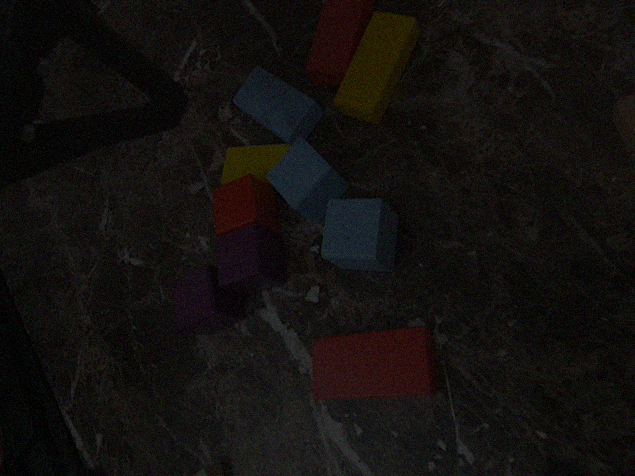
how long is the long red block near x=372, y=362 About 2.5 in
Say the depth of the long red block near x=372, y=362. About 8.5 in
